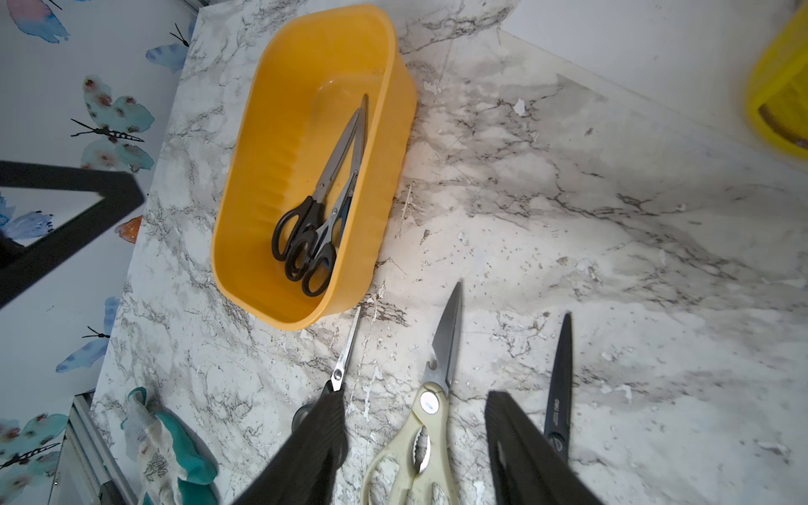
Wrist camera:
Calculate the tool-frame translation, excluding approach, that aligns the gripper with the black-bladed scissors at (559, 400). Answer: 98 mm right and 73 mm down
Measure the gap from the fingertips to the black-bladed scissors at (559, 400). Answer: 137 mm
